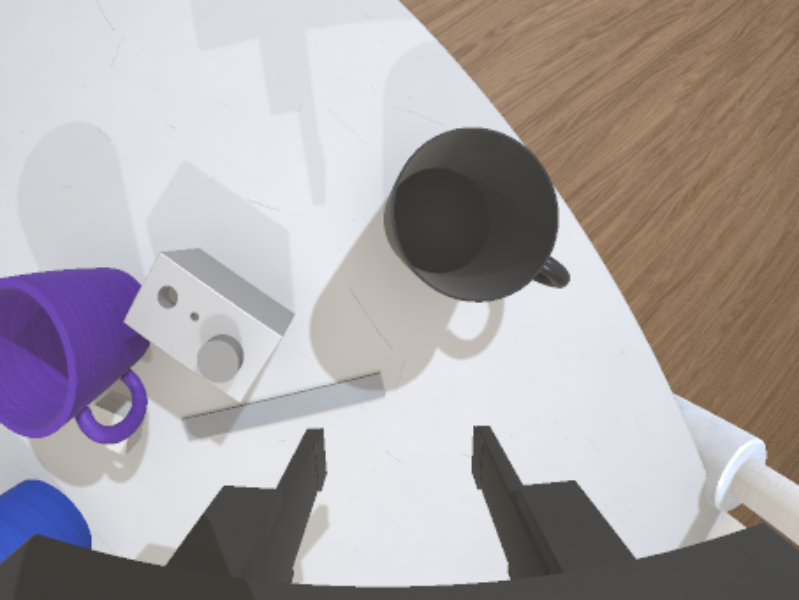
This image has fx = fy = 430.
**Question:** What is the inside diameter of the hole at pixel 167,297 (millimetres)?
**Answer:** approximately 11 mm

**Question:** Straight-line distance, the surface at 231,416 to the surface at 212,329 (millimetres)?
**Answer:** approximately 96 mm

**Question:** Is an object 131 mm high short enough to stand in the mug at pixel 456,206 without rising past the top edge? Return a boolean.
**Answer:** false

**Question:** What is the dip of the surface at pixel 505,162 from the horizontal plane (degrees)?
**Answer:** approximately 86°

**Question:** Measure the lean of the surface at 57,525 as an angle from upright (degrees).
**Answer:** approximately 7°

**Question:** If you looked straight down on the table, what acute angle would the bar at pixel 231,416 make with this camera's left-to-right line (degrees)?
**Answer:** approximately 12°

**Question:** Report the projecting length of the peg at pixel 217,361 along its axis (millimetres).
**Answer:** approximately 12 mm

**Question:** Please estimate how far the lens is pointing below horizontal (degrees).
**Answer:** approximately 78°

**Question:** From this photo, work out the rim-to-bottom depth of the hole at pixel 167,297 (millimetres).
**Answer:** approximately 16 mm

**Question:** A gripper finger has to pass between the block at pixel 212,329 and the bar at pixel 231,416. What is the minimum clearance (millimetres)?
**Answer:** approximately 22 mm

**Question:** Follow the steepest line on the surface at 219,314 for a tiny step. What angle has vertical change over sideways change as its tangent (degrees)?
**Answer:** approximately 0°

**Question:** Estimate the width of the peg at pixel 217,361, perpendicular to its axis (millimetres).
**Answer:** approximately 21 mm

